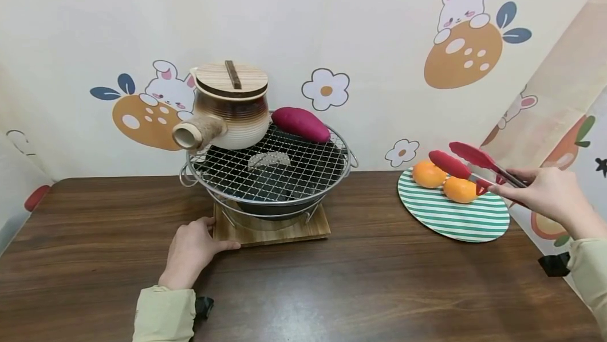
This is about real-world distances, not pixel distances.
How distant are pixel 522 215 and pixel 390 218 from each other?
0.987ft

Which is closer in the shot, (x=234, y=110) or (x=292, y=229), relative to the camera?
(x=234, y=110)

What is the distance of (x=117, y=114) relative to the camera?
0.470m

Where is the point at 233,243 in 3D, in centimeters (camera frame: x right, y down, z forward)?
(-12.0, 13.8, 45.2)

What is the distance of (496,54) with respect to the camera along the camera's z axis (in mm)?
482

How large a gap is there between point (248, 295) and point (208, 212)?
19.8 cm

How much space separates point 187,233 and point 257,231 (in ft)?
0.409

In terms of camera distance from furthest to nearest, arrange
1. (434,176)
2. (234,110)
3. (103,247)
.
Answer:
1. (434,176)
2. (103,247)
3. (234,110)

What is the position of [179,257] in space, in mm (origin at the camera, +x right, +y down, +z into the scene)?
(-173, 133, 366)

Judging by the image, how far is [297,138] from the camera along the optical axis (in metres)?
0.477

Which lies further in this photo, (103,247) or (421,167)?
(421,167)

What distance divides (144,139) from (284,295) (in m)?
0.403

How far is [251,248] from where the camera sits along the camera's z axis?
0.480m

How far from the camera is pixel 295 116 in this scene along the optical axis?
451mm

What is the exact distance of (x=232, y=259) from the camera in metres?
0.461

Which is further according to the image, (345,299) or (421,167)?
(421,167)

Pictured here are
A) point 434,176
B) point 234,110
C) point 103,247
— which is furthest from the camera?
point 434,176

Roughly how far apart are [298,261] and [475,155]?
39.5 centimetres

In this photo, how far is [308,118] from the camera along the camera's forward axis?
449mm

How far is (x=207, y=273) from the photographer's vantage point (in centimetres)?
43.9

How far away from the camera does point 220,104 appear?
382 millimetres

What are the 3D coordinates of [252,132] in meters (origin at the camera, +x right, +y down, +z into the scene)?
(-0.078, -0.067, 0.417)

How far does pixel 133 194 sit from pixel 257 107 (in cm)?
35.6
